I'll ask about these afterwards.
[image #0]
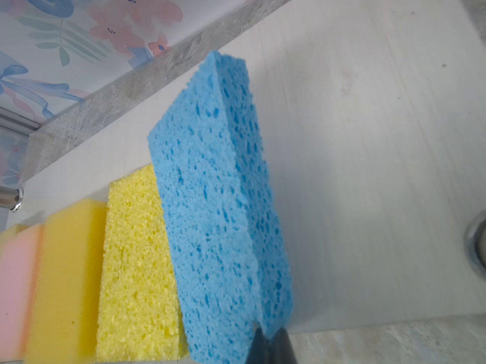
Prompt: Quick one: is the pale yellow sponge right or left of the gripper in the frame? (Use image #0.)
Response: left

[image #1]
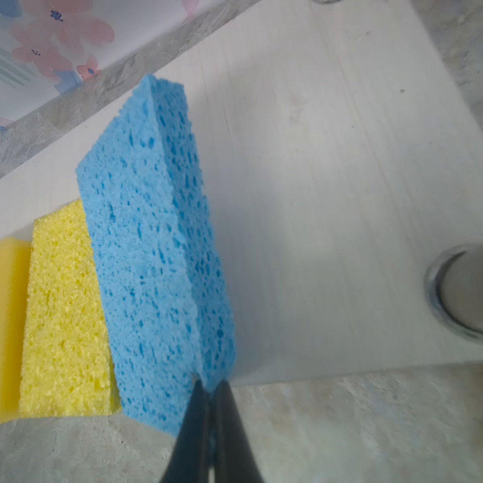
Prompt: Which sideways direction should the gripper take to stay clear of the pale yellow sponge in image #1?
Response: right

